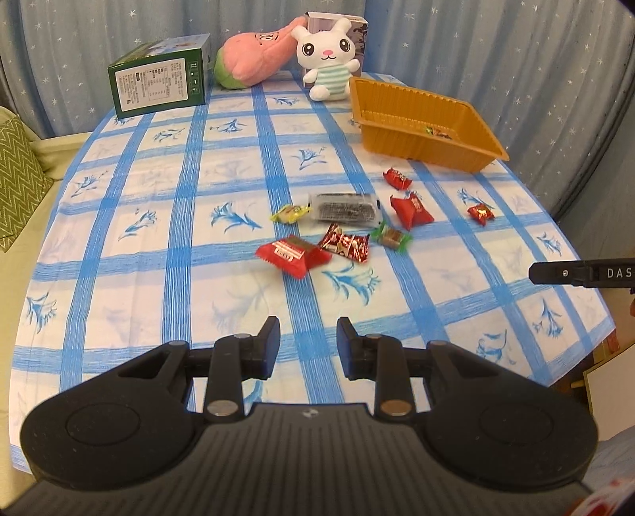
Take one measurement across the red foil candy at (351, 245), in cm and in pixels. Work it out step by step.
Real size ≈ 5.0 cm
Edge pixels: (324, 235), (368, 251)
Size in pixels = sqrt((368 - 324)^2 + (251 - 235)^2) = 47 px
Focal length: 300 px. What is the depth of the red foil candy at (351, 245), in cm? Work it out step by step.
Distance from the camera = focal length * real size / size in pixels = 300 * 5.0 / 47 = 31.9 cm
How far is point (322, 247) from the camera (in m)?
0.316
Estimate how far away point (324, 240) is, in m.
0.320
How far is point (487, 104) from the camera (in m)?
0.841
